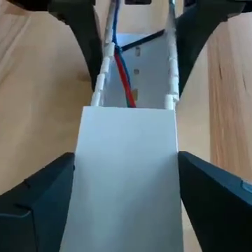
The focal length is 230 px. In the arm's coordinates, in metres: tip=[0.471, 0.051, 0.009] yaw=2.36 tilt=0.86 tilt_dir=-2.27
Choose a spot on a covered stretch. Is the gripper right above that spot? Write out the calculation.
Covered stretch: pixel (126, 174)
Going straight down, the gripper lands at: (132, 165)
Error right in the image ≈ -0.003 m
Error up in the image ≈ -0.008 m
Image right, in the arm's axes = (cos(yaw), sin(yaw)) = (cos(2.36), sin(2.36)) = (-0.710, 0.704)
Image up, in the arm's axes = (-sin(yaw), cos(yaw)) = (-0.704, -0.710)
Move = error right × image right + error up × image up = -0.003 × (-0.710, 0.704) + (-0.008) × (-0.704, -0.710) = (0.008, 0.004) m
Target = tip + move = (0.471, 0.051) + (0.008, 0.004) = (0.479, 0.055) m
Distance to move = √(0.008² + 0.004²) = 0.009 m
Lined up (within 0.02 m)? 0.009 < 0.02, so yes
